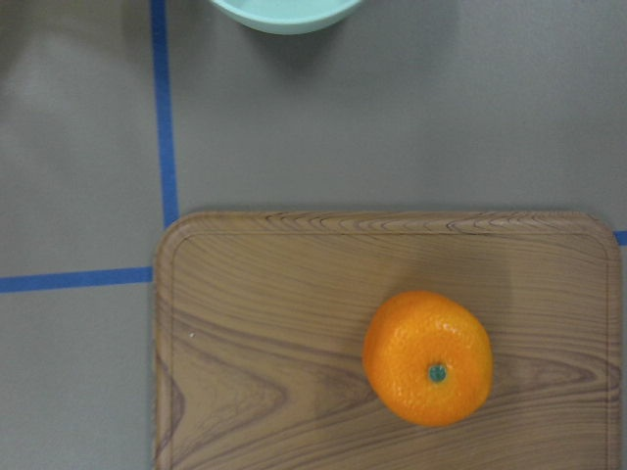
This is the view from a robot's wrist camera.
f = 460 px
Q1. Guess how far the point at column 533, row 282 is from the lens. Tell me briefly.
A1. It's about 292 mm away.

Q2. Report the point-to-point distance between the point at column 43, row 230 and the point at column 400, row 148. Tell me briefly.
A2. Estimated: 240 mm.

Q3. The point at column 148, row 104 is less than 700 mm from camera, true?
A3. Yes.

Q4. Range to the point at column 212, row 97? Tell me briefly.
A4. The camera is 301 mm from the point at column 212, row 97.

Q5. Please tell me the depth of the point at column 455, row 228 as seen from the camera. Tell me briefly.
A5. 291 mm.

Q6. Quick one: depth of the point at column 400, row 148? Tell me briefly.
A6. Its depth is about 302 mm.

